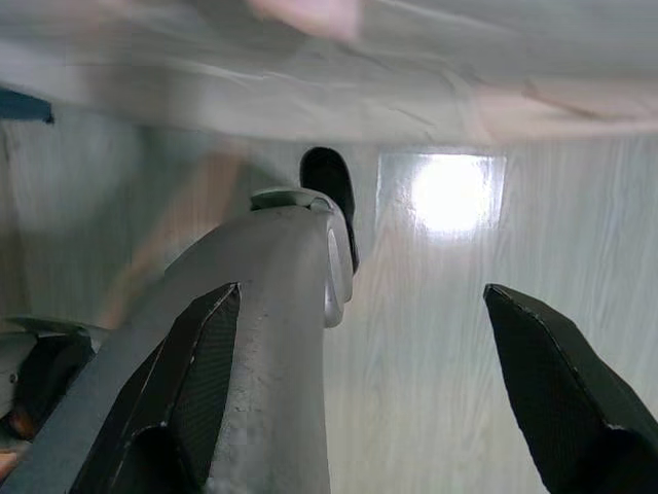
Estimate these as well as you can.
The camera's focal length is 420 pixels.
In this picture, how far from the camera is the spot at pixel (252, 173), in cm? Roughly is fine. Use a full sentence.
From the viewpoint of this photo, the spot at pixel (252, 173) is 59 centimetres away.

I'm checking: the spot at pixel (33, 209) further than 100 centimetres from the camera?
no

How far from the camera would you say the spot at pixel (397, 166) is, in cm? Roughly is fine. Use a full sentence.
The spot at pixel (397, 166) sits 59 centimetres from the camera.

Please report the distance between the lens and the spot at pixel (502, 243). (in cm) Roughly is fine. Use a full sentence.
The distance from the camera to the spot at pixel (502, 243) is 61 centimetres.

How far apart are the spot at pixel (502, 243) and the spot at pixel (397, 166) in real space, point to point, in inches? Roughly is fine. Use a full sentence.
The distance of the spot at pixel (502, 243) from the spot at pixel (397, 166) is about 8 inches.

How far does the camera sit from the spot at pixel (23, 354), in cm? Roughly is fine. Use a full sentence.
The estimated depth of the spot at pixel (23, 354) from the camera is 36 centimetres.

